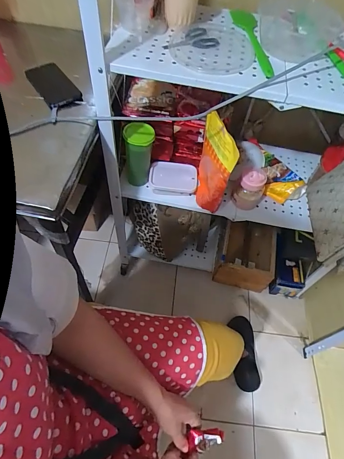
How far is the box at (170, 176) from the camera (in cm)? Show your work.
Endpoints: (149, 175), (197, 181)
Real size ≈ 13.8 cm
Apparent size = √((197 − 149)² + (181 − 175)²) = 48 px
Focal length ≈ 300 px
Depth = focal length × real size ÷ apparent size = 300 × 13.8 ÷ 48 = 86.2 cm
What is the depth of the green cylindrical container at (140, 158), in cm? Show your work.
Endpoints: (137, 121), (137, 186)
Real size ≈ 17.6 cm
Apparent size = 186 − 121 = 65 px
Depth = focal length × real size ÷ apparent size = 300 × 17.6 ÷ 65 = 81.2 cm
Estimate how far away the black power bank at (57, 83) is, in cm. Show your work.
Endpoints: (24, 71), (82, 101)
Real size ≈ 14.9 cm
Apparent size = √((82 − 24)² + (101 − 71)²) = 65 px
Depth = focal length × real size ÷ apparent size = 300 × 14.9 ÷ 65 = 68.8 cm
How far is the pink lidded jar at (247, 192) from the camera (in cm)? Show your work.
Endpoints: (263, 169), (239, 208)
Real size ≈ 12.6 cm
Apparent size = √((263 − 239)² + (208 − 169)²) = 46 px
Depth = focal length × real size ÷ apparent size = 300 × 12.6 ÷ 46 = 82.2 cm
